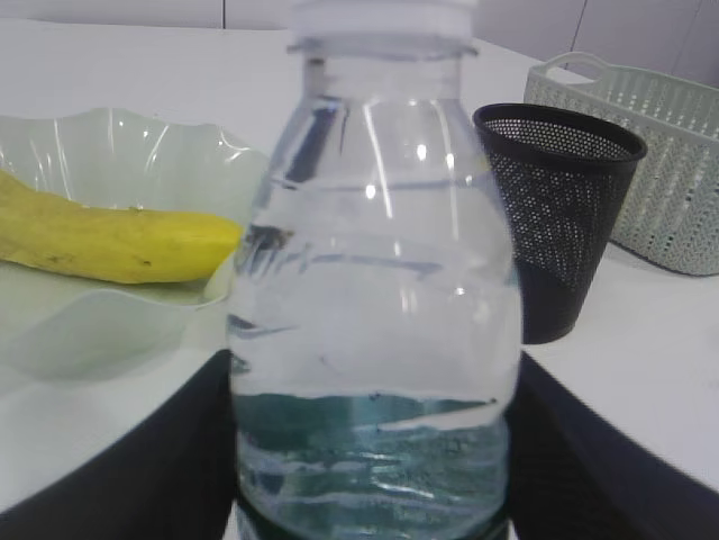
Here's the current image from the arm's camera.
Determine if the end effector, advanced 20 centimetres along its pointing direction, would still be short of the banana at x=51, y=233. Yes or no?
no

Tell me the sideways offset of the banana at x=51, y=233 relative to the end effector. Tell me briefly.
Should be 15.7 centimetres left.

